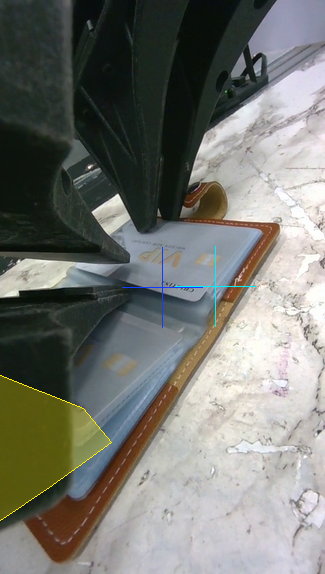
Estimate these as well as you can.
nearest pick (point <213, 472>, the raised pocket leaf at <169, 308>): Point <213, 472>
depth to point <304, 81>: 14.0 inches
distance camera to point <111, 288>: 4.9 inches
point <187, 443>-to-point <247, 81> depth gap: 12.0 inches
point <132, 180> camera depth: 6.3 inches
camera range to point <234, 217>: 7.2 inches
